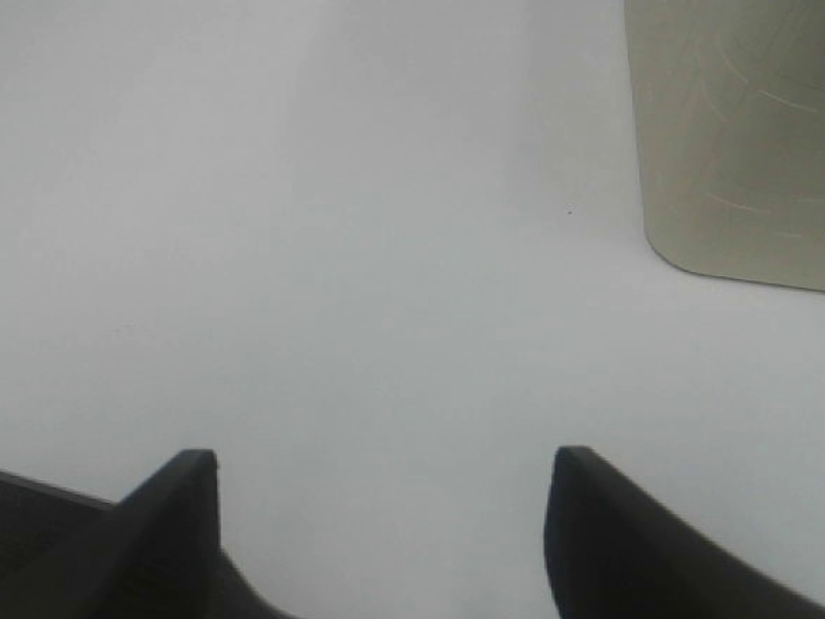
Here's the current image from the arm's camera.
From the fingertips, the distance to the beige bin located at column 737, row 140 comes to 12.1 in.
